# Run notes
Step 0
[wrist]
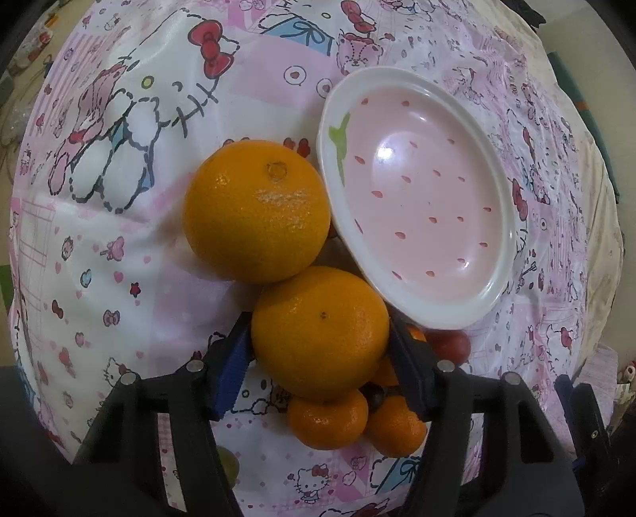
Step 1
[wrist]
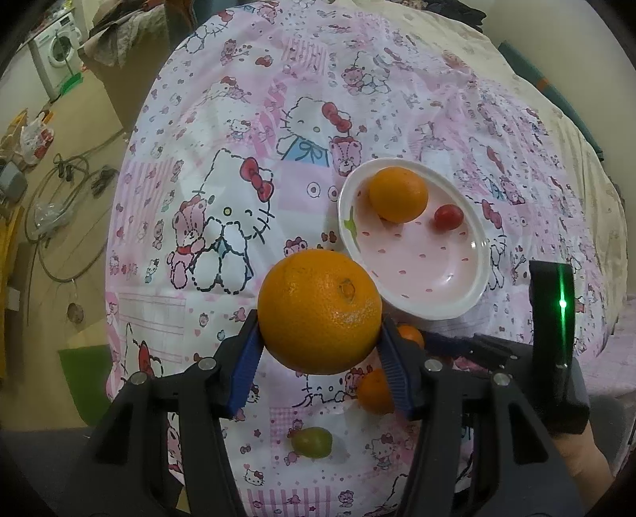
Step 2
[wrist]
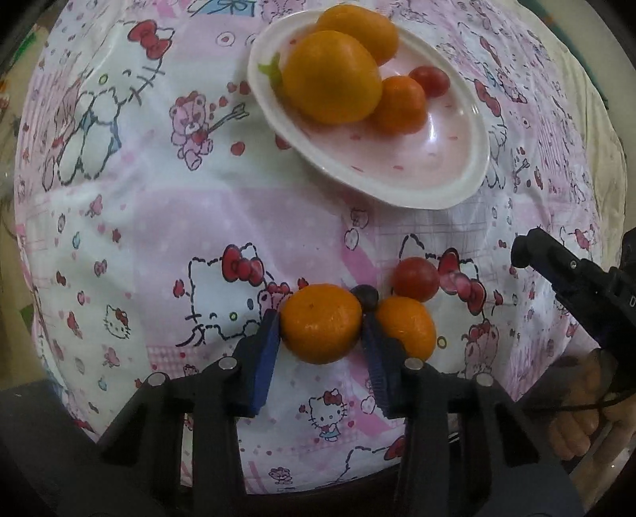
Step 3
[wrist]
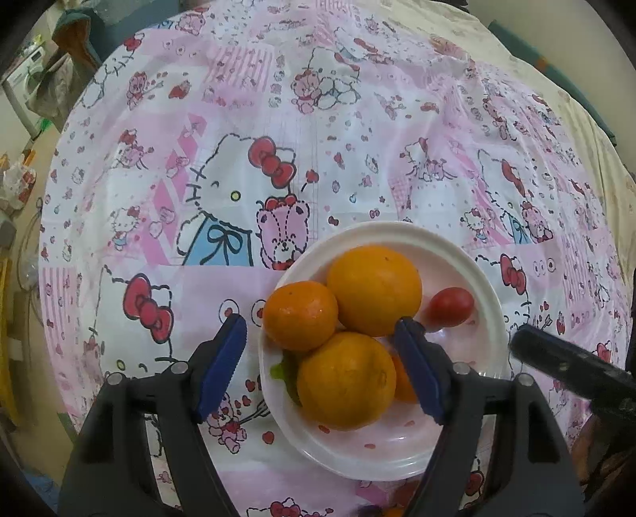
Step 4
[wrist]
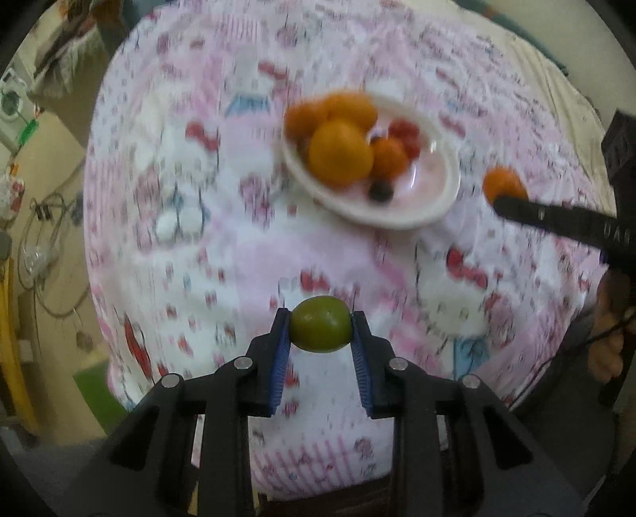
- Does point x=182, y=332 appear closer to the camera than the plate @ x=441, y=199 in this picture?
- Yes
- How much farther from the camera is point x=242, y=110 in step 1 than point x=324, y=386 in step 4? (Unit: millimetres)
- 76 millimeters
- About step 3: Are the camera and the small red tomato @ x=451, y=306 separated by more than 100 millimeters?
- Yes
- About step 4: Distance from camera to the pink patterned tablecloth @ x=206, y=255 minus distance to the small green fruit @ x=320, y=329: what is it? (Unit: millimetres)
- 70 millimeters
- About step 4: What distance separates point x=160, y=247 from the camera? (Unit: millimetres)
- 171 millimeters
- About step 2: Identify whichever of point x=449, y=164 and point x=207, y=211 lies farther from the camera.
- Point x=449, y=164
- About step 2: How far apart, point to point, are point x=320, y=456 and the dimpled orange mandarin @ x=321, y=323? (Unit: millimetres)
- 103 millimeters
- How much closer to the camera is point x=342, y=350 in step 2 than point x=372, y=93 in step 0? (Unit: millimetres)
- 34 millimeters
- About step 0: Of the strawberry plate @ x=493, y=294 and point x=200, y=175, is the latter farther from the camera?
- No
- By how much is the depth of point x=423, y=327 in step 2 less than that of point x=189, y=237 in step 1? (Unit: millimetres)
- 69 millimeters
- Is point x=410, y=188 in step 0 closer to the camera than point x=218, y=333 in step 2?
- No
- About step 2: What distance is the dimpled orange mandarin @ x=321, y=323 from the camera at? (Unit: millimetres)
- 109 millimeters
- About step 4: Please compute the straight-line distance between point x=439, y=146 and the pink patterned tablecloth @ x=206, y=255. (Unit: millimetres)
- 280 millimeters
